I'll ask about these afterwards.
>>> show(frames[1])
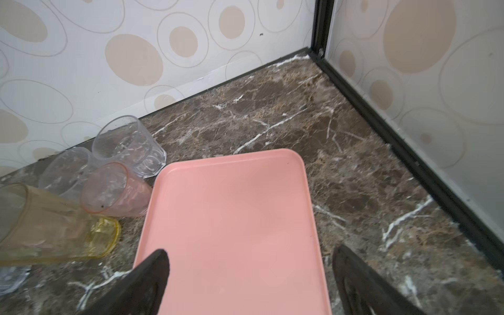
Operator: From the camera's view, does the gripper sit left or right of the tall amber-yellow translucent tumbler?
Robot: Right
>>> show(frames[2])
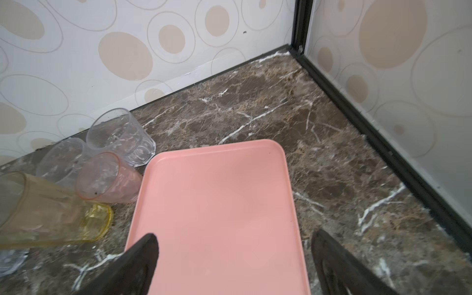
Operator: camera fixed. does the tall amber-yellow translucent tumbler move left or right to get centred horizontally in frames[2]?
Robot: Right
